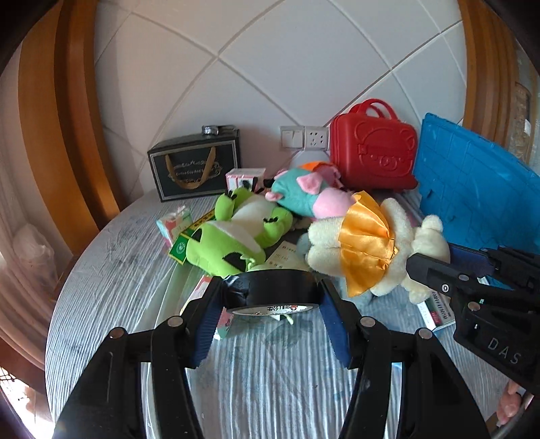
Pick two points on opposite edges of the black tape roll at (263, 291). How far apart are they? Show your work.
Physical size ≈ 5.2 cm
Opposite edges: (223, 295), (317, 289)
Size in the image = sqrt((317 - 223)^2 + (295 - 289)^2) = 94 px
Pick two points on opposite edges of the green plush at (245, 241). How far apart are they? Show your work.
Physical size ≈ 10.1 cm
Opposite edges: (215, 220), (265, 255)
Size in the image = sqrt((265 - 215)^2 + (255 - 220)^2) = 61 px
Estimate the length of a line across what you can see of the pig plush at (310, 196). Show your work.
Physical size ≈ 8.3 cm
Opposite edges: (301, 215), (321, 175)
Size in the image = sqrt((321 - 301)^2 + (215 - 175)^2) = 45 px
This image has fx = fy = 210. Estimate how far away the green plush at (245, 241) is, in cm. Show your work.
Distance from the camera = focal length * physical size / size in the image = 210 * 10.1 / 61 = 34.8 cm
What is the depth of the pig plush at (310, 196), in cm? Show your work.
Distance from the camera = focal length * physical size / size in the image = 210 * 8.3 / 45 = 38.7 cm
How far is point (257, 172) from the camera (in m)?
0.479
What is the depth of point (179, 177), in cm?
57.8
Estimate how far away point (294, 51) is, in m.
0.460
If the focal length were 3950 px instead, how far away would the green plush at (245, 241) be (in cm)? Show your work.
Distance from the camera = focal length * physical size / size in the image = 3950 * 10.1 / 61 = 654.0 cm
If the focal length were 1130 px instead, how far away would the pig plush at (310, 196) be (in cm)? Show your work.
Distance from the camera = focal length * physical size / size in the image = 1130 * 8.3 / 45 = 208.4 cm
